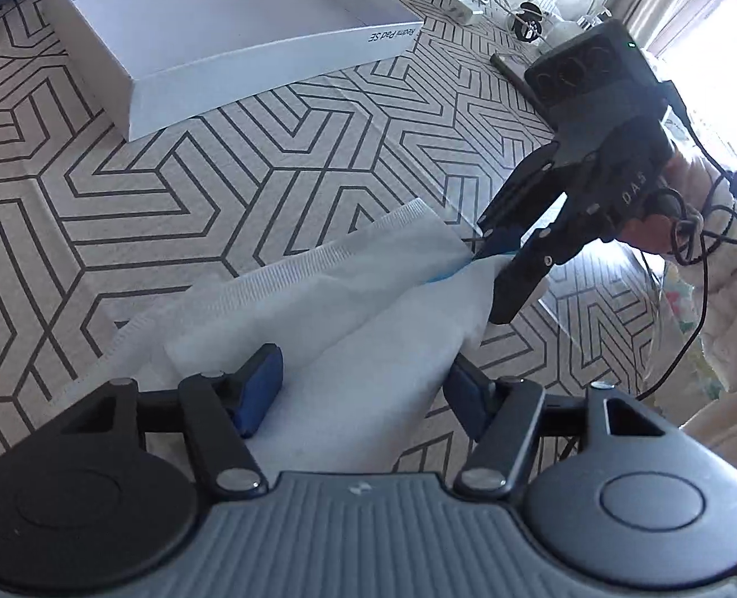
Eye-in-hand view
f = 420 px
Is the spot at 42,422 at a shallower depth than the spot at 167,34? Return a boolean.
True
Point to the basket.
No basket in view
Estimate the distance between the camera and the zigzag-patterned tabletop located at 186,184. [cm] Just the number.
18.5
